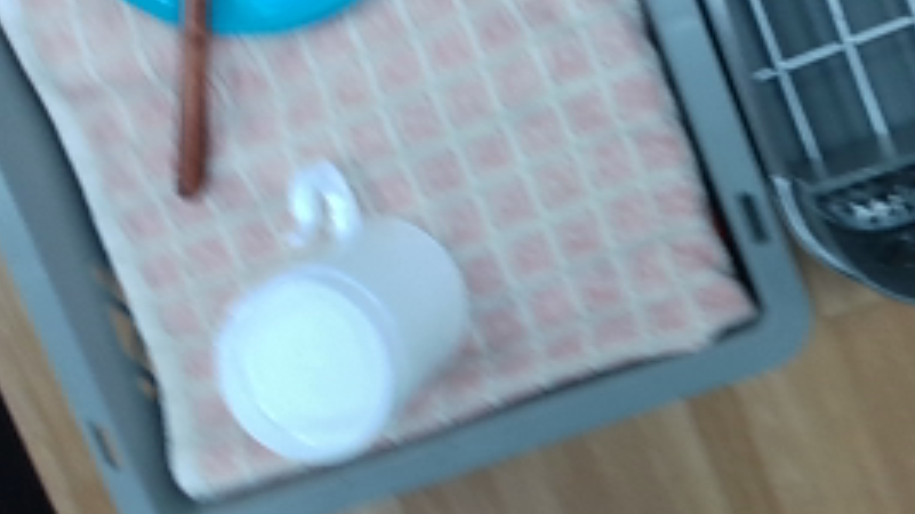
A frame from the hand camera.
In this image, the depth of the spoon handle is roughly 16.4 inches.
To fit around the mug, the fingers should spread 2.7 inches.
